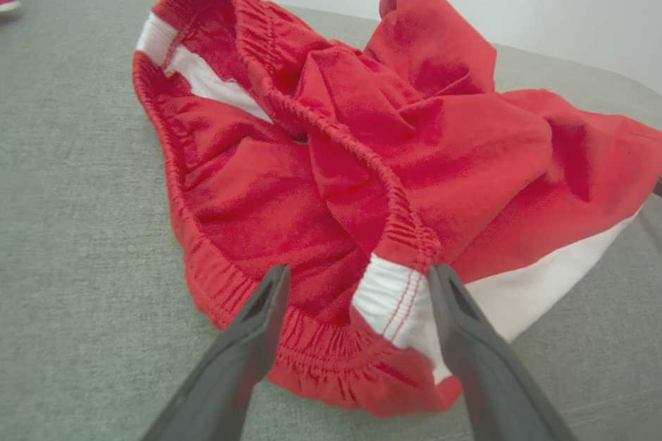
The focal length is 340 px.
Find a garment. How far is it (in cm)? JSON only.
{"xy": [363, 169], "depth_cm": 14.3}
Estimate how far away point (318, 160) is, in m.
0.149
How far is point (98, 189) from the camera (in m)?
0.150
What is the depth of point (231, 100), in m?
0.174
